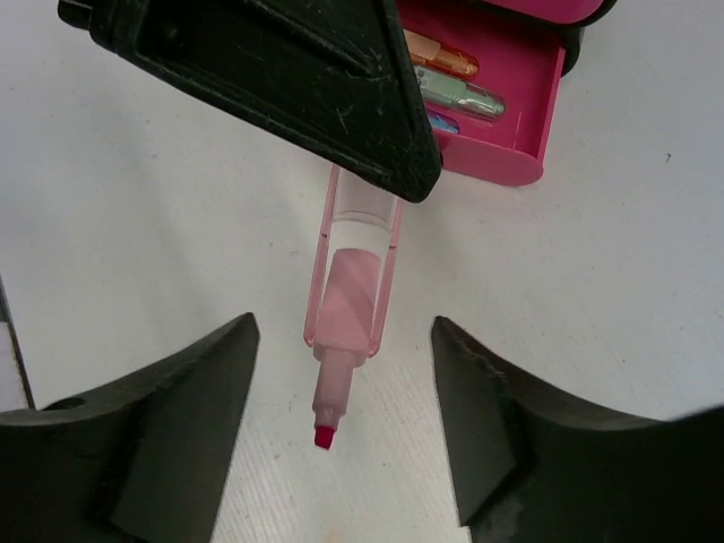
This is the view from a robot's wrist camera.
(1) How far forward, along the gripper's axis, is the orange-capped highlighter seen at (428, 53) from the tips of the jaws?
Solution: Around 297 millimetres.
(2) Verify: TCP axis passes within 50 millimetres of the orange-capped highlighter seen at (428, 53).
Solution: No.
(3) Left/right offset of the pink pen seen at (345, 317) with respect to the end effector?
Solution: 1 millimetre right.
